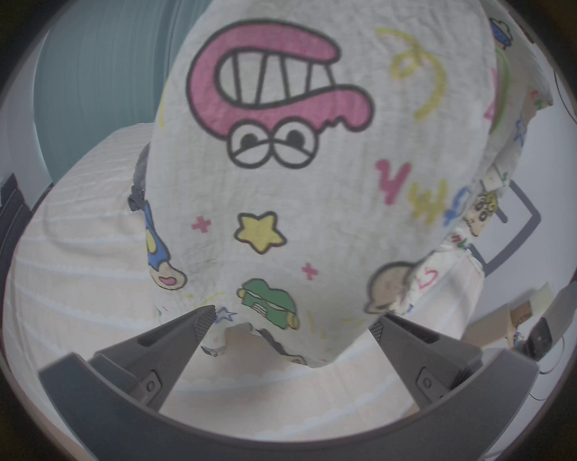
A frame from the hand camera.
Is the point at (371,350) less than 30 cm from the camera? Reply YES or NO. YES.
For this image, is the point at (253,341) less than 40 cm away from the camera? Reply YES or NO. YES.
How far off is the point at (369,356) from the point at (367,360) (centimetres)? 0.6 cm.
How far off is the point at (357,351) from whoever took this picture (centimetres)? 18.3 cm.
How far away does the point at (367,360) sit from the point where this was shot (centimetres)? 17.5 cm.
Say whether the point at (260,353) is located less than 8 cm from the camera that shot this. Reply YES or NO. NO.
